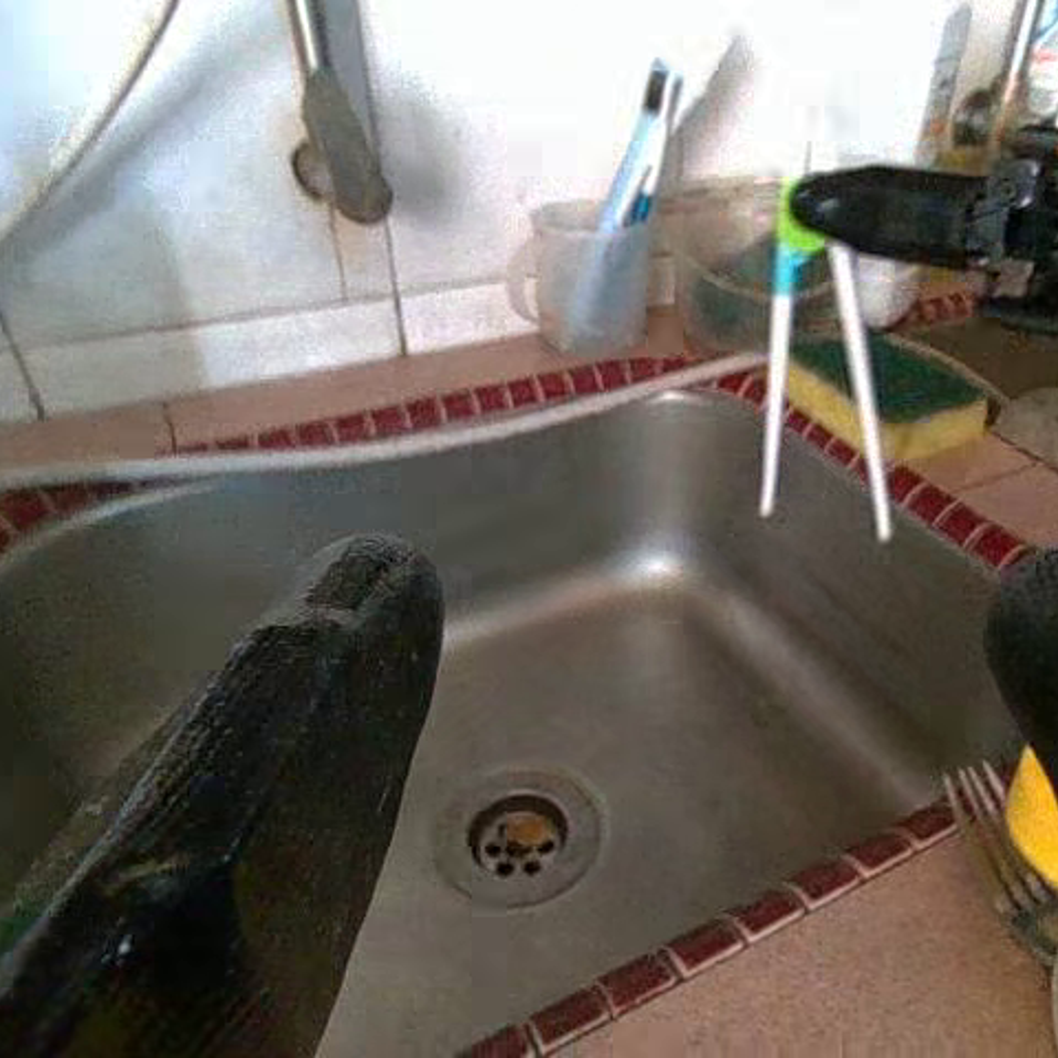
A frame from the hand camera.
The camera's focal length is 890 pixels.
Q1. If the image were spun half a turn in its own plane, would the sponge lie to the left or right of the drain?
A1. Left.

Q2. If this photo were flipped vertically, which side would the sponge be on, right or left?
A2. Right.

